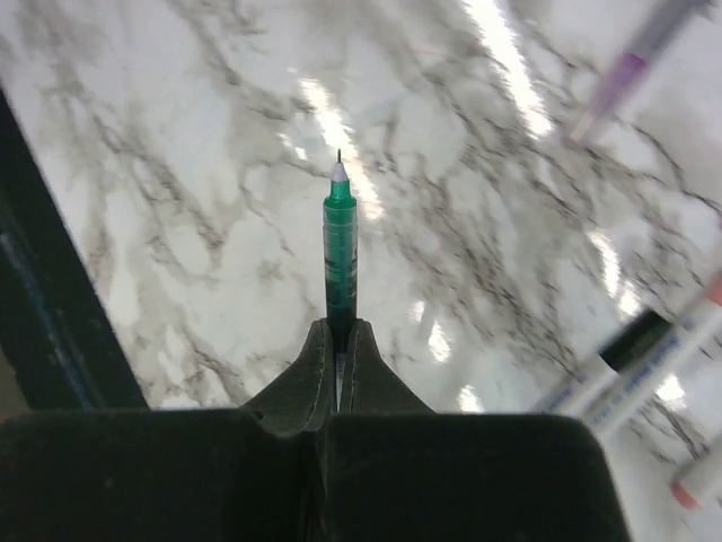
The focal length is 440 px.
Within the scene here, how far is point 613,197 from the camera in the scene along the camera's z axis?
19.6 centimetres

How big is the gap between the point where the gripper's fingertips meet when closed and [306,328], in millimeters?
116

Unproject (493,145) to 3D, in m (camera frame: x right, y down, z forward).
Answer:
(0.061, -0.061, 0.209)

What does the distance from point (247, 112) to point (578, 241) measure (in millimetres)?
188

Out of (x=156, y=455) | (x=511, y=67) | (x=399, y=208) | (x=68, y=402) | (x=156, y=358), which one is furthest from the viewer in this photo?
(x=68, y=402)

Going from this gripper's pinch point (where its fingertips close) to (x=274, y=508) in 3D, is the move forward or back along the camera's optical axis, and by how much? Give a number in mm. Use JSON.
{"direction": "back", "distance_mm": 97}

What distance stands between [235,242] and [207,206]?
0.03 m

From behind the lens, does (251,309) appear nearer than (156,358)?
Yes

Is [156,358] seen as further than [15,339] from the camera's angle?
No

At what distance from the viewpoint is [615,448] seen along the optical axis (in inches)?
8.39

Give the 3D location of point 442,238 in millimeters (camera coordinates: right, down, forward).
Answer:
(40, -17, 225)

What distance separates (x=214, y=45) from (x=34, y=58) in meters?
0.15

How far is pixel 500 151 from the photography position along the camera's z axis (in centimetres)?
20.9

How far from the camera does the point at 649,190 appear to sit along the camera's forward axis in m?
0.19

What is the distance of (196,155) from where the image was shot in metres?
0.27

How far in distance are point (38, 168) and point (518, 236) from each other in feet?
1.08

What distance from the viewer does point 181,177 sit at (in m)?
0.27

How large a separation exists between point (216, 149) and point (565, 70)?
19.0cm

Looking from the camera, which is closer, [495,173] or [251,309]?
[495,173]

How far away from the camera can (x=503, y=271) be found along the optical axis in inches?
8.55

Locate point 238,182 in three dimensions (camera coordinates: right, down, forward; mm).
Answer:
(-74, -53, 260)

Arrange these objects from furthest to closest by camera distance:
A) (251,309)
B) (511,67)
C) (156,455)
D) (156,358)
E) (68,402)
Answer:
(68,402) → (156,358) → (251,309) → (511,67) → (156,455)

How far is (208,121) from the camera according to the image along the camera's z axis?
0.26 metres

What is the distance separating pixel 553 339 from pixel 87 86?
12.69 inches

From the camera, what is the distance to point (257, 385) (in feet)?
0.92

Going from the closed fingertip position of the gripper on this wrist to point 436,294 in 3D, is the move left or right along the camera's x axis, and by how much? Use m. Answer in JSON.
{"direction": "right", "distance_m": 0.043}

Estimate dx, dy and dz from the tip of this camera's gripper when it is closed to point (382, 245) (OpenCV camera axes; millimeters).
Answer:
(16, -34, 87)
